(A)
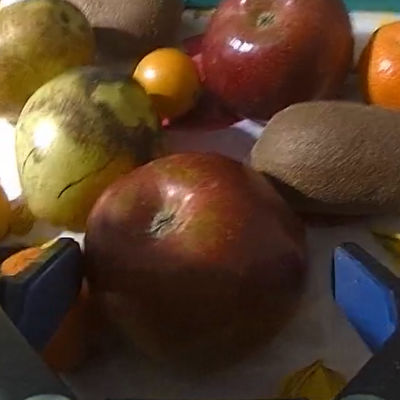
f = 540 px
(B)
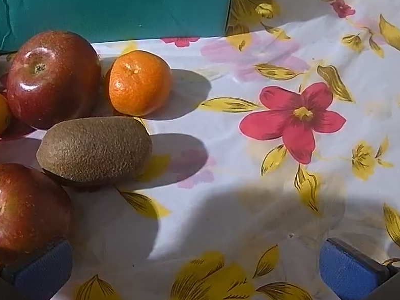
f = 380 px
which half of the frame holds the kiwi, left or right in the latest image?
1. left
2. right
1. left
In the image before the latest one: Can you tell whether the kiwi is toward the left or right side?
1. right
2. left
1. right
